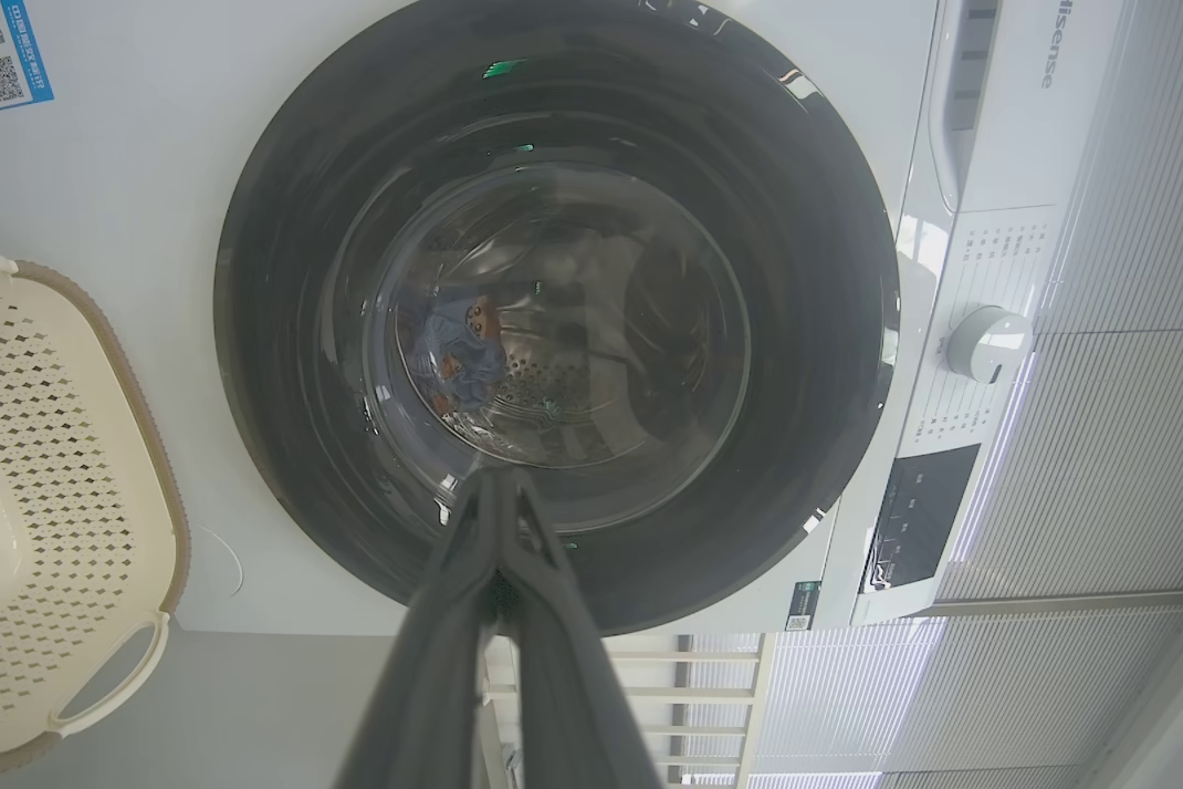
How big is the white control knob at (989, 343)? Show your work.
True span ≈ 4.9 cm
Endpoints: (973, 378), (1006, 311)
Span in the image = √((1006 − 973)² + (378 − 311)²) = 75 px
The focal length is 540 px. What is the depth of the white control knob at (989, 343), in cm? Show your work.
Depth = focal length × true span ÷ span in the image = 540 × 4.9 ÷ 75 = 35.3 cm
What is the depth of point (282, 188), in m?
0.332
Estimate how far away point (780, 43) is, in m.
0.300
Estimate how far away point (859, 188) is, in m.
0.308
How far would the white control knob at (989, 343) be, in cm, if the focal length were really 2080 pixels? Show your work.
Depth = focal length × true span ÷ span in the image = 2080 × 4.9 ÷ 75 = 135.9 cm
